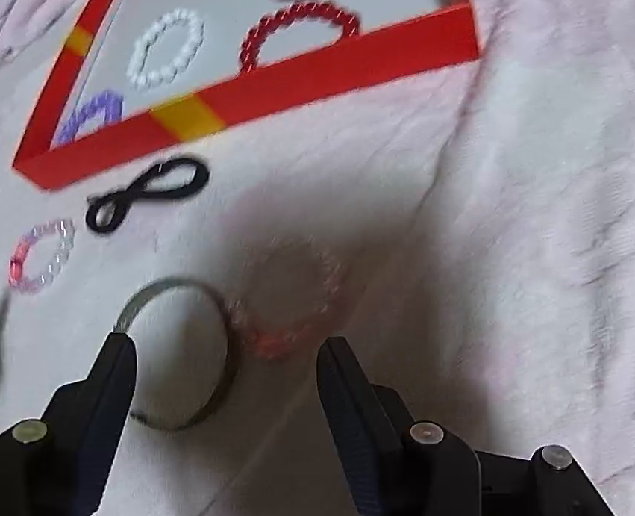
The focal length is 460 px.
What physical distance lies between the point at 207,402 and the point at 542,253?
126mm

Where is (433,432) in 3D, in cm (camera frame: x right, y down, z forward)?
(2.4, 3.4, 8.4)

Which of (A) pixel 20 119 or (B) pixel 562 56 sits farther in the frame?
(A) pixel 20 119

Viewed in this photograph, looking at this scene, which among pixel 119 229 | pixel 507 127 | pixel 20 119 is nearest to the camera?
pixel 507 127

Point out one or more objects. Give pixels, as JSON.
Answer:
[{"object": "pale pink bracelet", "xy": [286, 299]}, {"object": "metal bangle", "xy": [186, 355]}]

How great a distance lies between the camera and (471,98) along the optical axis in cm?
16.7

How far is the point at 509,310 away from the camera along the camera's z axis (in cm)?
13.4

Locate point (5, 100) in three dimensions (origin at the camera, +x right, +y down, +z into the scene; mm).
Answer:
(-321, -165, 377)

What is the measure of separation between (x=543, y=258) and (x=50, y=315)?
0.226m

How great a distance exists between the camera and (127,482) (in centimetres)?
15.7

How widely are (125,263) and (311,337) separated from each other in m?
0.103

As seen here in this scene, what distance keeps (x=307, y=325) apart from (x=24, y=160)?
8.38 inches

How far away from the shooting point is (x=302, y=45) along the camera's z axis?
21.5 centimetres

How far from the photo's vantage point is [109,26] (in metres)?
0.323

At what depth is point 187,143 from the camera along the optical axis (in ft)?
0.720

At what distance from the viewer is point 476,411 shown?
0.418 ft

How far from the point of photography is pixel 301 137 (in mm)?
194

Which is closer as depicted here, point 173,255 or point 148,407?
point 148,407
